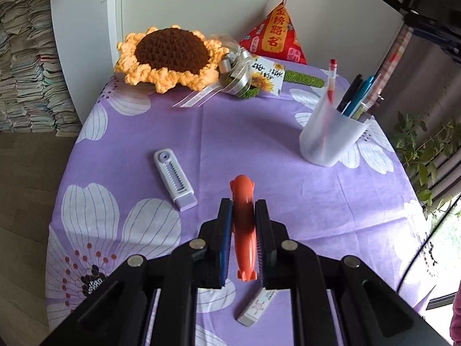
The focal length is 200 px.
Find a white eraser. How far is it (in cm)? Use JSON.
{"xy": [257, 306], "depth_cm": 14.9}
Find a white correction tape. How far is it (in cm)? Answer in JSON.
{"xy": [174, 178], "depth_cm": 20.7}
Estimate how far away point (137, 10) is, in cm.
44.6
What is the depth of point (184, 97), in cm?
30.8
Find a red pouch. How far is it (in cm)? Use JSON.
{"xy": [275, 35], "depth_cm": 48.6}
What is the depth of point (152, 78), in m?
0.25
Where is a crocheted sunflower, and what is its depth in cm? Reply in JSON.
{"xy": [171, 57], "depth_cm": 27.2}
